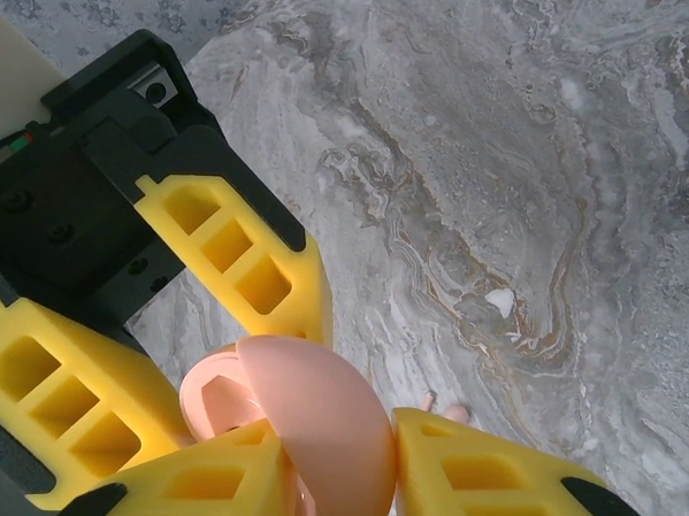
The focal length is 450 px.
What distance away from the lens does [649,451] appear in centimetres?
26.1

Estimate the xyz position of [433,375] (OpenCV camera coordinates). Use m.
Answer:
(0.064, 0.085, 0.327)

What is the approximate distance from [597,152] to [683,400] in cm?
17.9

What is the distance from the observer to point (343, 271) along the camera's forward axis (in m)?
0.391

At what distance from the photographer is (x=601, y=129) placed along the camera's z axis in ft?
1.120

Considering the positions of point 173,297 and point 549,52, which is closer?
point 549,52

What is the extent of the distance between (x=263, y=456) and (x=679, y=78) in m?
0.401

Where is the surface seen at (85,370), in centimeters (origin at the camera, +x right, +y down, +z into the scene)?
(-5.5, 2.4, 9.4)

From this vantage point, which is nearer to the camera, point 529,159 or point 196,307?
point 529,159

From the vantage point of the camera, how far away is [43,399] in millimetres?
93

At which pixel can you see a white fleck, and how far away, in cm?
(499,299), 32.7 cm

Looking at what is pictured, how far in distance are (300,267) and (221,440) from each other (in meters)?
0.039

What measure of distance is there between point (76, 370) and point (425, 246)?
30.2cm

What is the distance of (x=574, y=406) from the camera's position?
284mm

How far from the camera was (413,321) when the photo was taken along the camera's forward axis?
1.143ft

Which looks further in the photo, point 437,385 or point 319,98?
point 319,98

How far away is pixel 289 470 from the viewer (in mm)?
80

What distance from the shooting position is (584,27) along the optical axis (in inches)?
14.90
